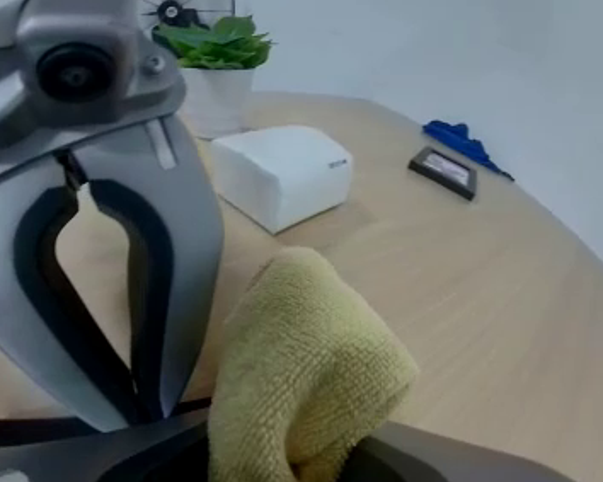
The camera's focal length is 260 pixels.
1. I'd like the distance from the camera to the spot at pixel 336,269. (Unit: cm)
19.8cm
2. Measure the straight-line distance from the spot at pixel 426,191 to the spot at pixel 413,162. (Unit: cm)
7.2cm
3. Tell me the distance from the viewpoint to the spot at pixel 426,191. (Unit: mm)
356mm
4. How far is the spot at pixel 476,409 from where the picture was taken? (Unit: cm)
12.7cm
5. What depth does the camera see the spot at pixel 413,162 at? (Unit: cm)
40.3cm
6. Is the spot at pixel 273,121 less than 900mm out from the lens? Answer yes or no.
Yes
